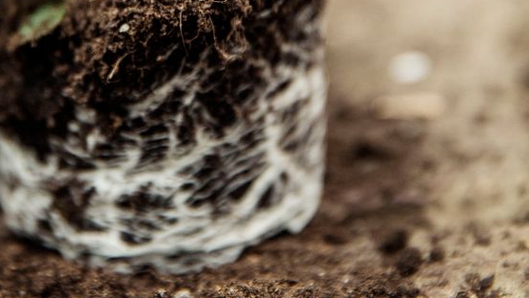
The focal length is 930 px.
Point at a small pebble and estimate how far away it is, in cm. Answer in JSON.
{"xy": [410, 68], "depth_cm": 33.8}
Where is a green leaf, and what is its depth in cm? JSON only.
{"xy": [42, 22], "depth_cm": 23.4}
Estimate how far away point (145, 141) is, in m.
0.236
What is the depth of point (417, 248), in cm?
25.3
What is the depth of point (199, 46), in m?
0.225
